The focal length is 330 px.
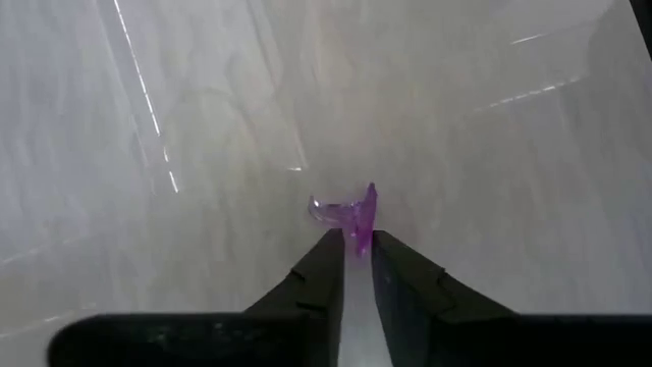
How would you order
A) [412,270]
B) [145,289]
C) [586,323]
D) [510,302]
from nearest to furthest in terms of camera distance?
[586,323] < [412,270] < [145,289] < [510,302]

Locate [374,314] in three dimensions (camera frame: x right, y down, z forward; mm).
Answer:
(15, 42, 109)

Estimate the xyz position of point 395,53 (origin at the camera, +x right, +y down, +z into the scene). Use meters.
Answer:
(0.023, -0.047, 0.115)

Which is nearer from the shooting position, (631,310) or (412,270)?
(412,270)

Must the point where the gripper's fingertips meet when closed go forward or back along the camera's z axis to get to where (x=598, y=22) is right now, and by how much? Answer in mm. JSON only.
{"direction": "forward", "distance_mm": 21}

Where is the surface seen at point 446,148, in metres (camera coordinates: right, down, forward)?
(0.042, -0.014, 0.117)

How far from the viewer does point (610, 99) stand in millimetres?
130

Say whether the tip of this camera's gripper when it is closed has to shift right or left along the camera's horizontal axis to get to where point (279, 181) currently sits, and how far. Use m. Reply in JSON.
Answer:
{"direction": "left", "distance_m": 0.026}

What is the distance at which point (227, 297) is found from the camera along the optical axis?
10.2 centimetres

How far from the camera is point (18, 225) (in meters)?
0.094

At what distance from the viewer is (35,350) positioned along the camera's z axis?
0.304ft

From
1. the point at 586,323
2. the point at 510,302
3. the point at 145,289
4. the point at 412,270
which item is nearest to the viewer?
the point at 586,323

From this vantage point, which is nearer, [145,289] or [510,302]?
[145,289]

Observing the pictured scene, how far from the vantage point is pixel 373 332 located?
0.109m

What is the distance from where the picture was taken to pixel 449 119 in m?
0.118

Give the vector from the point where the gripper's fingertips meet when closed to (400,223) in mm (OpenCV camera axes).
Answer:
(14, -7, 3)

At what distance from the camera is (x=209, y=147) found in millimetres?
103

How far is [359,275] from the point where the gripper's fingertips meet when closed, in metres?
0.010

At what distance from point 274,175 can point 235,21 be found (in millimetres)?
52

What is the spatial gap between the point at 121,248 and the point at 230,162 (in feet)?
0.134

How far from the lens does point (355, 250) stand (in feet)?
0.357

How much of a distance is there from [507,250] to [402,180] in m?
0.047

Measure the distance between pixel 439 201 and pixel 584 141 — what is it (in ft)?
0.216

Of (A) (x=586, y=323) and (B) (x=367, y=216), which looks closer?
(A) (x=586, y=323)

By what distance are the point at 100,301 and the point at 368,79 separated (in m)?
0.109

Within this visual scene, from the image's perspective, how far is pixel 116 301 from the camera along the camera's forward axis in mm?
97

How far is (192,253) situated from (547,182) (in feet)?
0.421
